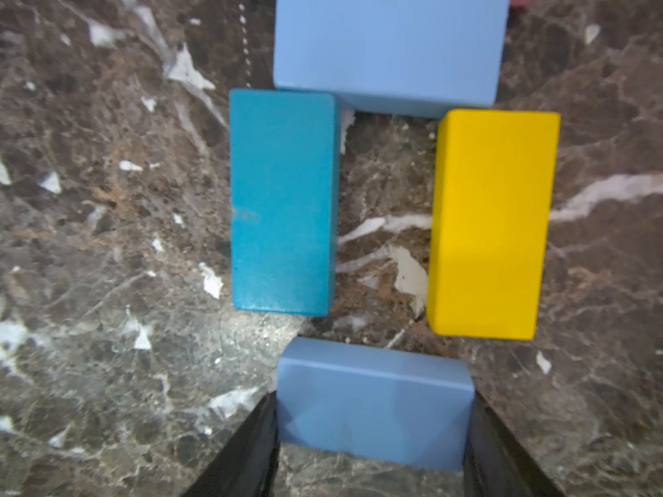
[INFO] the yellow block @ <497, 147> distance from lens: 8 centimeters
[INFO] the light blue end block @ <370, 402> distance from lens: 9 centimeters
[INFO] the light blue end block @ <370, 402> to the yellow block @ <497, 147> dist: 8 centimeters
